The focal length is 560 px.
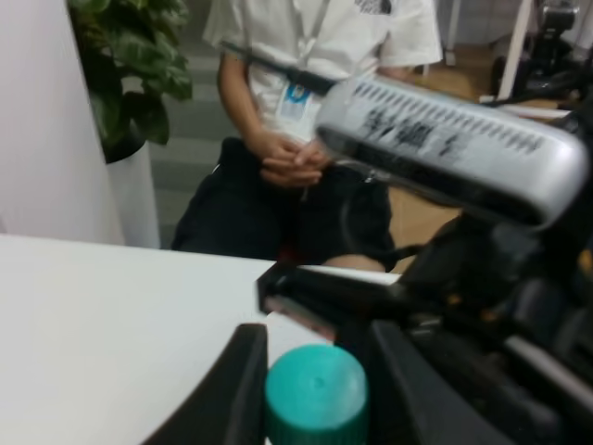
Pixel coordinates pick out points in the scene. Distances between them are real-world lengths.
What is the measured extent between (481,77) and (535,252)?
3.56 meters

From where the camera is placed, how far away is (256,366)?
10.2cm

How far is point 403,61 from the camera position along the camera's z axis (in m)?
1.22

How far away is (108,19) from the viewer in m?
1.11

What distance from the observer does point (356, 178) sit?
1148mm

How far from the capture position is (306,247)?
1.08m

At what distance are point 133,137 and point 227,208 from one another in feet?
1.20

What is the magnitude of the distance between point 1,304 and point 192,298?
0.20 meters

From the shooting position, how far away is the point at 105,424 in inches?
18.99

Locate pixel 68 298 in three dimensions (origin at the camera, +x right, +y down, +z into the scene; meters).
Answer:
(-0.255, 0.079, 0.618)

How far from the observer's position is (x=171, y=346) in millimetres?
561

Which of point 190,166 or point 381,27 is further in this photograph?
point 190,166

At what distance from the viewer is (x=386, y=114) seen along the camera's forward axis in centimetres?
18.6

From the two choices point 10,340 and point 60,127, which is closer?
point 10,340

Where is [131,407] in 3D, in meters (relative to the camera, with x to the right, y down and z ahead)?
(-0.150, 0.159, 0.497)

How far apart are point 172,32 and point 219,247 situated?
1.746 feet

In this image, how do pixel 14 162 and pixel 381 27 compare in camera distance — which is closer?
pixel 14 162
